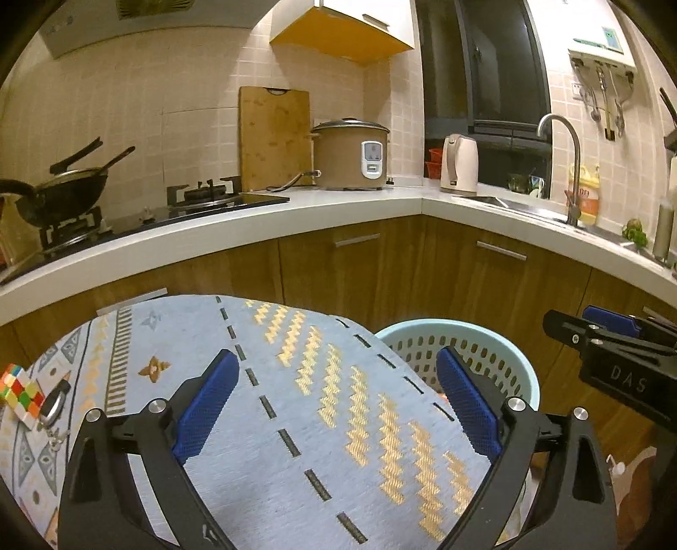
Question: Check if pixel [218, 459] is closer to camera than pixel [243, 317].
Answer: yep

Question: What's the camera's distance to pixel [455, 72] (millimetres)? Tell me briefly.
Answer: About 965 mm from the camera.

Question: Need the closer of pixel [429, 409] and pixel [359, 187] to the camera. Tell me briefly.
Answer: Going with pixel [429, 409].

